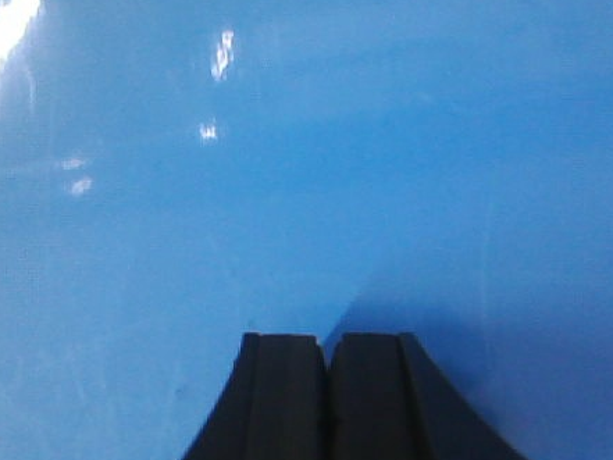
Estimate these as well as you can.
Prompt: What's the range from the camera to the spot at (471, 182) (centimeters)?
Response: 13.5cm

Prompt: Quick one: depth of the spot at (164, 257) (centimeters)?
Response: 13.7cm

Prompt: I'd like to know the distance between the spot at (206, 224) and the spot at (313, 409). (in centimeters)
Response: 5.8cm

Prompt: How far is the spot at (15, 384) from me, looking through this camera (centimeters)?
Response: 13.9cm

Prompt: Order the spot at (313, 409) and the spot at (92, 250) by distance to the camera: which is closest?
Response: the spot at (313, 409)

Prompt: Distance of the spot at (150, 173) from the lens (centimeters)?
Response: 13.7cm

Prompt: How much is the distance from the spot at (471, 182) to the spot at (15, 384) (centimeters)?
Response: 9.9cm

